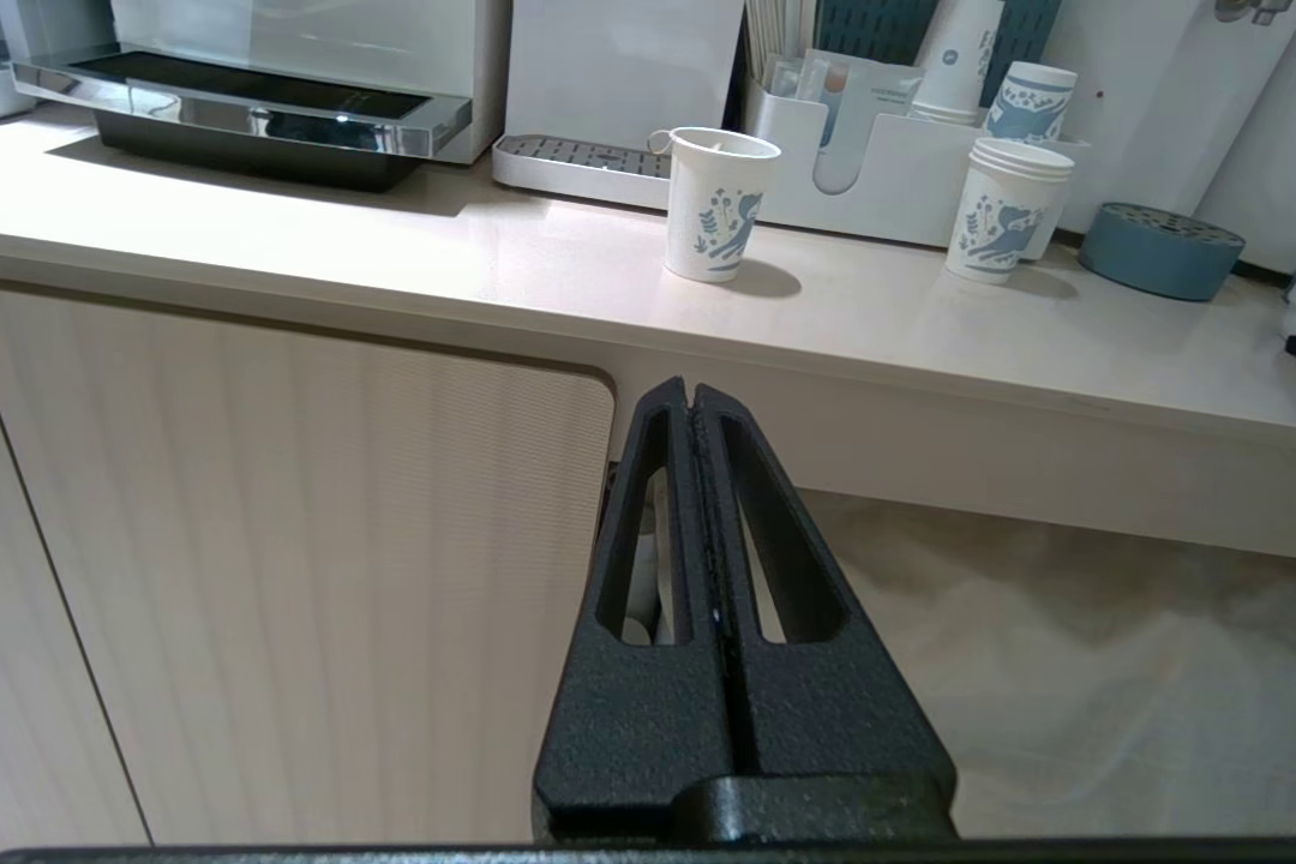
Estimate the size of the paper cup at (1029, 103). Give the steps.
Actual span ≈ 5.6 cm
Edge pixels: (997, 93), (1064, 114)
Span in pixels = √((1064 − 997)² + (114 − 93)²) = 70 px
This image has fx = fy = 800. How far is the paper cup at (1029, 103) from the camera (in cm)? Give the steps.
Depth = focal length × actual span / span in pixels = 800 × 5.6 / 70 = 64.0 cm
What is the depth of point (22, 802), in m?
0.789
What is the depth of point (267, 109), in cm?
55.3
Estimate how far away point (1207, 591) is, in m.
0.800
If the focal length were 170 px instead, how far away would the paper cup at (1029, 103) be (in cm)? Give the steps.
Depth = focal length × actual span / span in pixels = 170 × 5.6 / 70 = 13.6 cm
